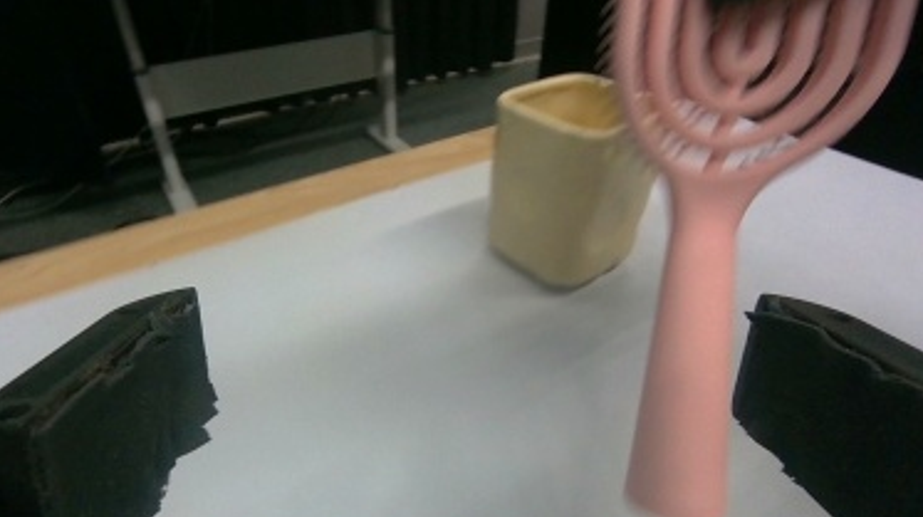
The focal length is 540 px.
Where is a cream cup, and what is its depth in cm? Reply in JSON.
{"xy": [562, 181], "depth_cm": 30.4}
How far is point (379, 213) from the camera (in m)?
0.43
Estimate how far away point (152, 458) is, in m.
0.07
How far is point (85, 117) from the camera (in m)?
1.41
